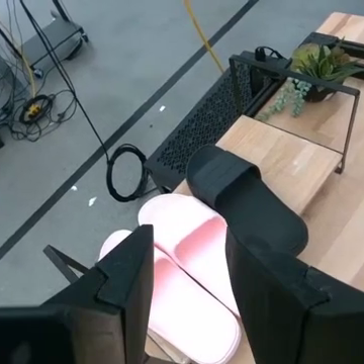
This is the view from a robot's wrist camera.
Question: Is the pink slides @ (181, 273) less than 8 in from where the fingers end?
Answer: No

